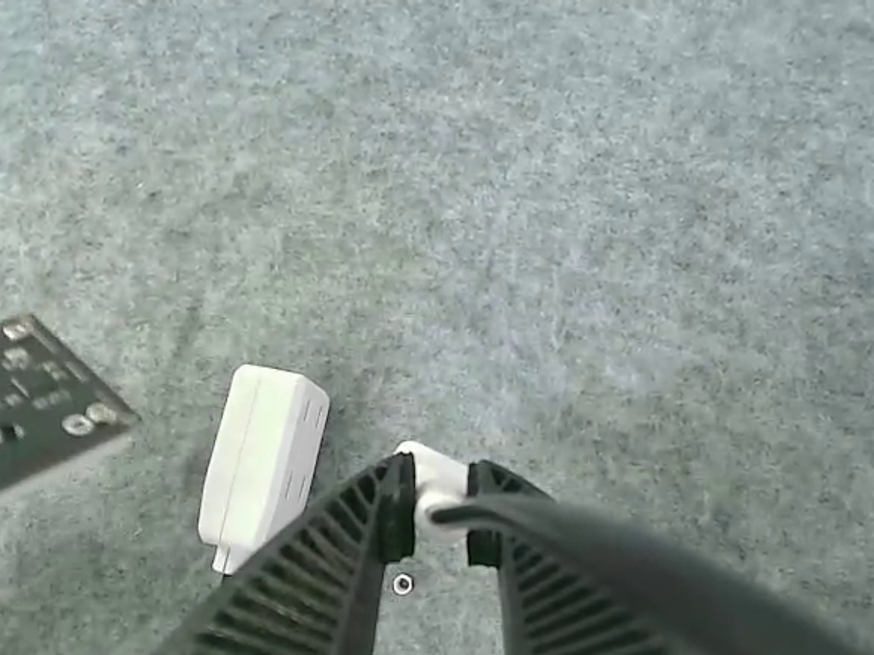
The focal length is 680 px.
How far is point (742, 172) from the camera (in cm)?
23.5
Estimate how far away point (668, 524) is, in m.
0.202
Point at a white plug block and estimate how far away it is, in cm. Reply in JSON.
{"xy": [264, 449], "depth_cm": 19.3}
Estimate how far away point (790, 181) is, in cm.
23.2
